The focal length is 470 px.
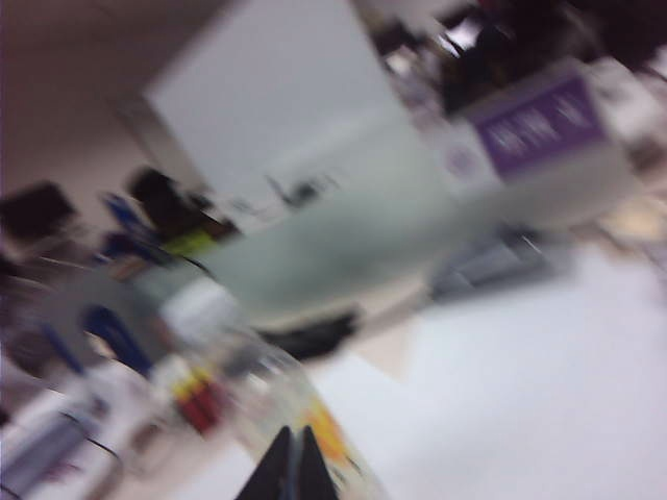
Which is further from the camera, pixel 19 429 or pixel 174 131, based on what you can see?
pixel 174 131

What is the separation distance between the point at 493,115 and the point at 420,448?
14.07 inches

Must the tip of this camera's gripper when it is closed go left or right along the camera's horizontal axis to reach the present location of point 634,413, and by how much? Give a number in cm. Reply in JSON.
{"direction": "right", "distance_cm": 20.0}

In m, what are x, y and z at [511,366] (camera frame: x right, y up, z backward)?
(0.148, -0.101, -0.410)

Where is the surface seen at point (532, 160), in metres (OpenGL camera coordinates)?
(0.218, 0.099, -0.538)

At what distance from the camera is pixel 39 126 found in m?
3.88

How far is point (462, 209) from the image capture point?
23.63 inches

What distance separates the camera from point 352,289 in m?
0.74

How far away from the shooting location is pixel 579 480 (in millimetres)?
289

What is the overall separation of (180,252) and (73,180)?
3468mm

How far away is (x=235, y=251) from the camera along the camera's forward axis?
0.79 m

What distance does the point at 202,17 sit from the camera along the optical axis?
15.518 feet

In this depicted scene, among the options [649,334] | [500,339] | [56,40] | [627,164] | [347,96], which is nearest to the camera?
[649,334]

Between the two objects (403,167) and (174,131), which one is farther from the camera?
(174,131)

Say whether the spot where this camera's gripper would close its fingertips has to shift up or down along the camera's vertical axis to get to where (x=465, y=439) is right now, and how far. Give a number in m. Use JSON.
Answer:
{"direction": "down", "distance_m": 0.109}

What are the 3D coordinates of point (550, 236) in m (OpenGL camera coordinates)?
(0.249, 0.014, -0.562)

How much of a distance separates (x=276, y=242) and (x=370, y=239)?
0.522 feet

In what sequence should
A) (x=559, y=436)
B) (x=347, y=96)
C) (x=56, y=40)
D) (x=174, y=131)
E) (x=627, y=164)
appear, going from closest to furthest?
1. (x=559, y=436)
2. (x=627, y=164)
3. (x=347, y=96)
4. (x=174, y=131)
5. (x=56, y=40)

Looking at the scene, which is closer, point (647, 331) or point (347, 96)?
point (647, 331)

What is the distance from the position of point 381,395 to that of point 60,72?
457.0 centimetres

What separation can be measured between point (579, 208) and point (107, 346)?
832 mm

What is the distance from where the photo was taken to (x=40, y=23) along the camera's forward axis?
3.79m

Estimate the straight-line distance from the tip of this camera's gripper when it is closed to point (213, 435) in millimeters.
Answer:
546

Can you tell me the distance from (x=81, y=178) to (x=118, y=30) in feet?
4.55

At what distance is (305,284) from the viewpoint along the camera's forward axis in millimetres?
771

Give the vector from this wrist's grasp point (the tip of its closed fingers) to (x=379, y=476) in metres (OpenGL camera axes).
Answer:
(0.041, -0.144, -0.282)

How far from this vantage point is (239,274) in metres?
0.81
